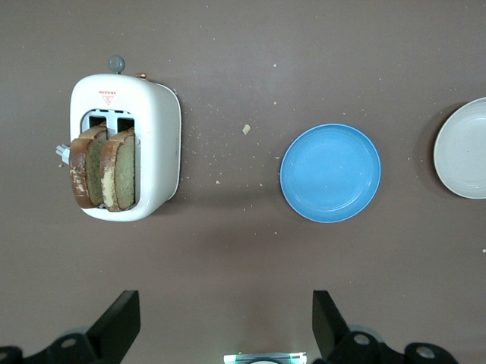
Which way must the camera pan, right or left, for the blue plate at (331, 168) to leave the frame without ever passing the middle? left
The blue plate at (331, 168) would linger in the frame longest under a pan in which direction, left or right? right
